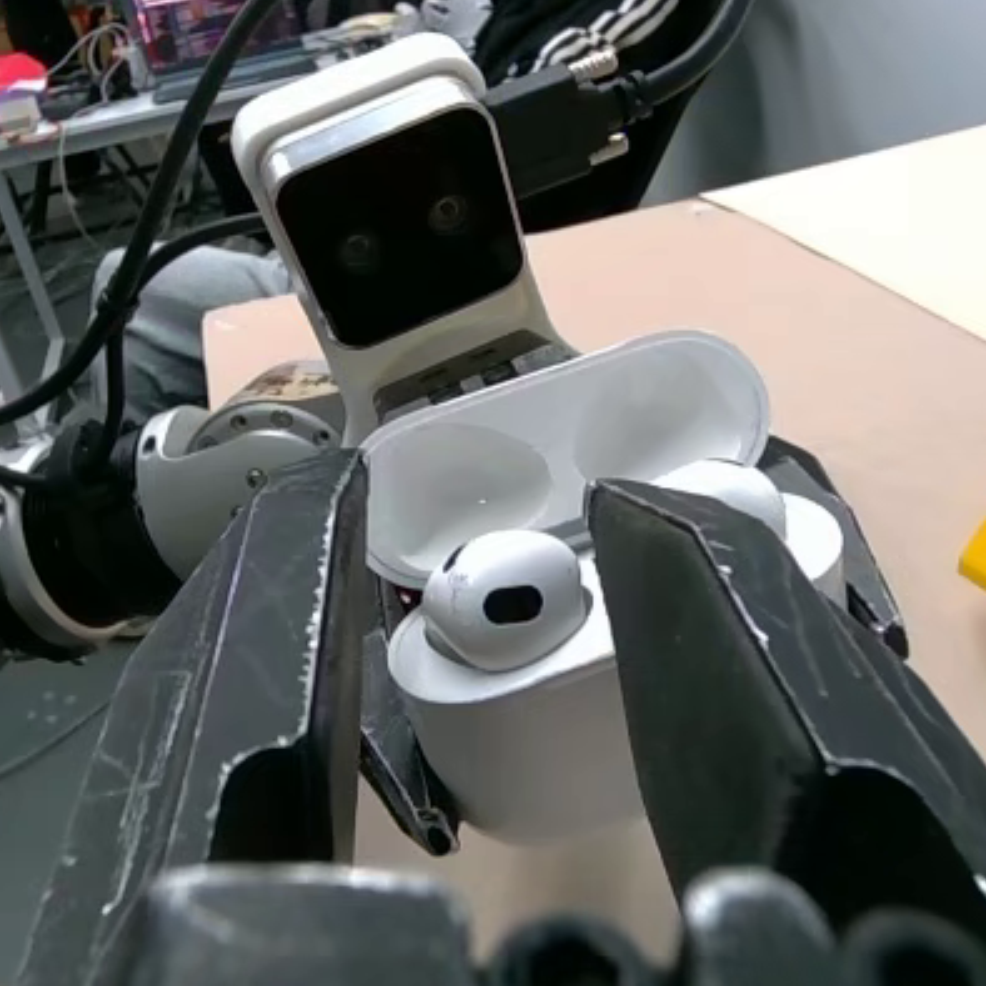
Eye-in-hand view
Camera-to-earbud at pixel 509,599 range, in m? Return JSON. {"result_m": 0.121}
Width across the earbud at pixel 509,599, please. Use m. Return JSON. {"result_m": 0.020}
